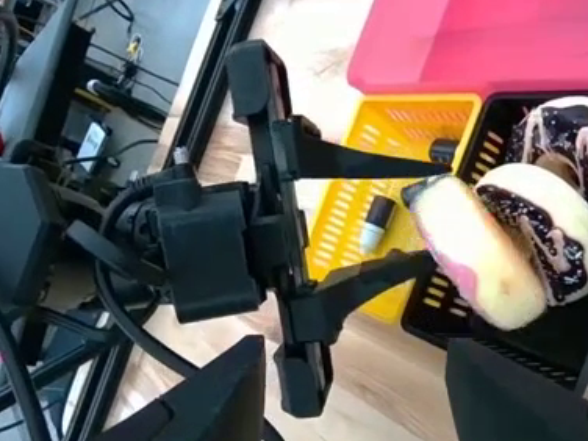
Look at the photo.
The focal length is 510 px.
how far to strafe and how far to raise or lower to aim at the donut at (576,136)
I need it in cm. Say it as you would aloud.
=> twelve centimetres to the right; three centimetres up
Along the gripper's axis, how far is the donut at (576,136) ahead of the jaws, in cm? Say it as you would aloud.
=> sixteen centimetres
how much up/down does the arm need to go, in the end effector's frame, to face the yellow basket at (401,121) straight on
I need it in cm. Say it as you would aloud.
=> three centimetres up
Work out how far the gripper fingertips are from the black basket at (562,346). I need it in cm. Say it as you would aloud.
=> twenty-three centimetres
